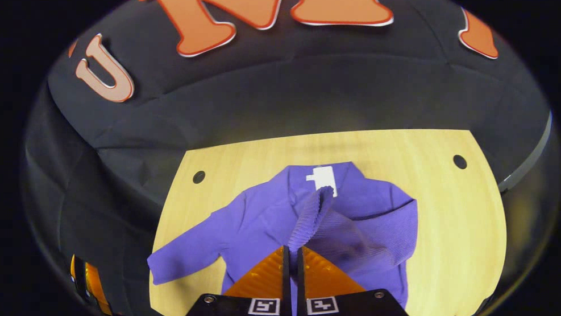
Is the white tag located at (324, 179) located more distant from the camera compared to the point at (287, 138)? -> nope
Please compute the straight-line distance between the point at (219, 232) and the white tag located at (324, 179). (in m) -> approx. 0.303 meters
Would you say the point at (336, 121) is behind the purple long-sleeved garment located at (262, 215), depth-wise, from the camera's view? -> yep
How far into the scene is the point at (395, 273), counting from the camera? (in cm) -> approx. 23.1 centimeters
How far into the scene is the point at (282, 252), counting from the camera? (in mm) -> approx. 120 millimeters
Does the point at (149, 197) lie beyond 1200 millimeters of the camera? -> nope
